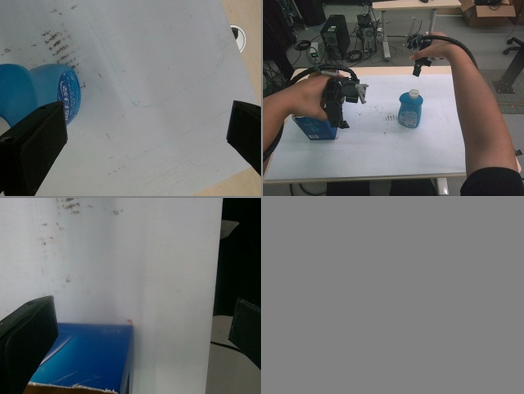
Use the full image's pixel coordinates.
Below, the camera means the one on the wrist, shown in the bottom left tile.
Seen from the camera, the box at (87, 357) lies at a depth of 0.226 m.
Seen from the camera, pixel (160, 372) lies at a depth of 0.346 m.
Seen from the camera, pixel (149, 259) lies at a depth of 0.295 m.
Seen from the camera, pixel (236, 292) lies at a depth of 0.390 m.
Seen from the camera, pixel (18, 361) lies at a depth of 0.060 m.
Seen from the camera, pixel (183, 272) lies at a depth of 0.295 m.
